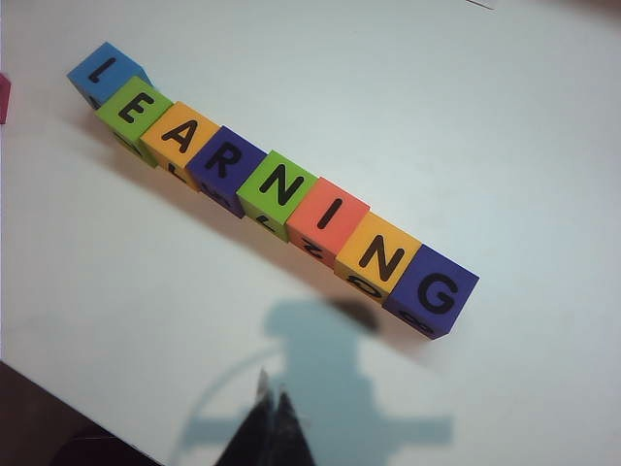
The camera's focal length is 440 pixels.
1. How should I move, left or right, to get my gripper in line with the yellow block at (378, 251)?
Hmm, right.
2. How far are you from the blue block at (107, 68)? Measure from the fingertips.
Something like 40.9 cm.
3. How far in the gripper's pointing direction does the yellow block at (378, 251) lie beyond the fingertips?
Something like 22.8 cm.
